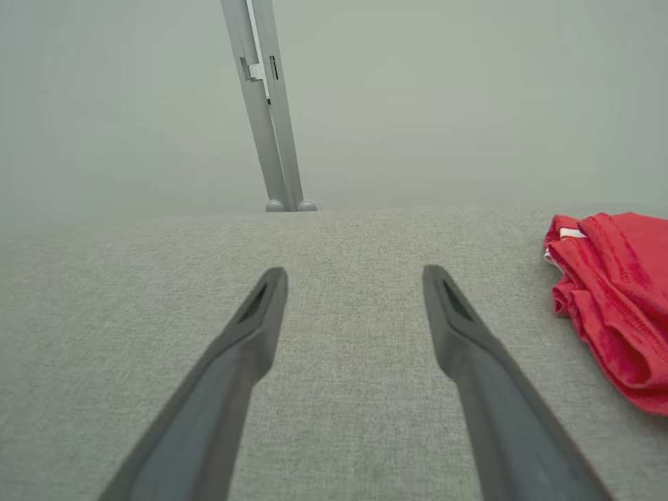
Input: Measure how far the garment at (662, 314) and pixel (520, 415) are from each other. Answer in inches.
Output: Estimated: 7in.
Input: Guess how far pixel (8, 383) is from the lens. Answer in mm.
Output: Its depth is about 219mm.
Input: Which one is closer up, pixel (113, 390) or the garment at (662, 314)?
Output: The garment at (662, 314) is closest.
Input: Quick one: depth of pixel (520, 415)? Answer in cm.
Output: That's 6cm.
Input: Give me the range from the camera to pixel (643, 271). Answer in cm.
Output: Pixel (643, 271) sits about 21cm away.
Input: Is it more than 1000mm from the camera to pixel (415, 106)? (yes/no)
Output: No.
